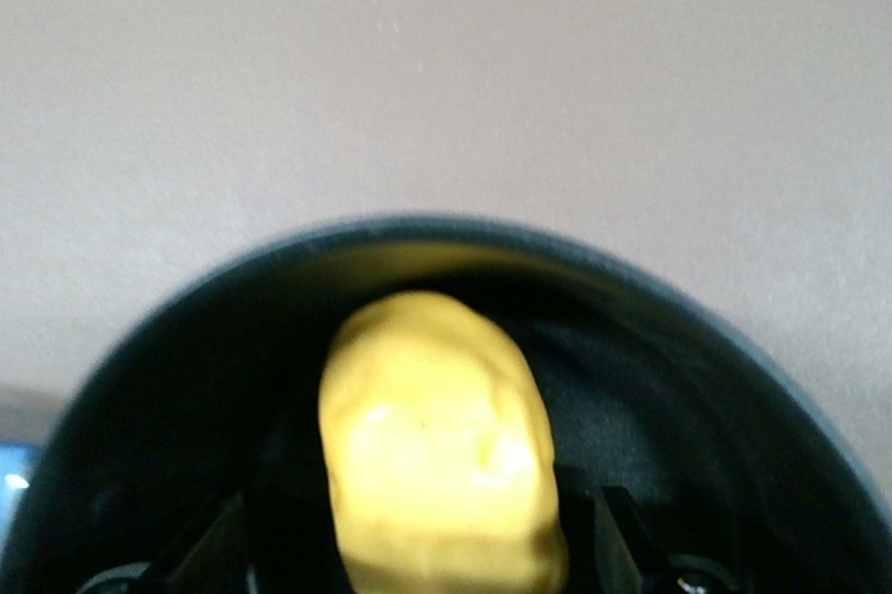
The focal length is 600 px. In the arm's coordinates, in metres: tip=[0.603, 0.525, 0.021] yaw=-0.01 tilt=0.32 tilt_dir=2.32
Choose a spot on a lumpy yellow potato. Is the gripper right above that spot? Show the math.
Lumpy yellow potato: at (435, 424)
Where the gripper would land: (422, 501)
Gap right in the picture ≈ 0.012 m
Gap up in the picture ≈ 0.024 m
Picture right, in the arm's axes = (cos(yaw), sin(yaw)) = (cos(-0.01), sin(-0.01)) = (1.000, -0.010)
Picture up, in the arm's axes = (-sin(yaw), cos(yaw)) = (0.010, 1.000)
Move = gap right × picture right + gap up × picture up = 0.012 × (1.000, -0.010) + 0.024 × (0.010, 1.000) = (0.012, 0.024) m
New position = tip + move = (0.603, 0.525) + (0.012, 0.024) = (0.615, 0.549) m
Length of the move = √(0.012² + 0.024²) = 0.027 m
Lined up (within 0.02 m)? 0.027 ≥ 0.02, so no
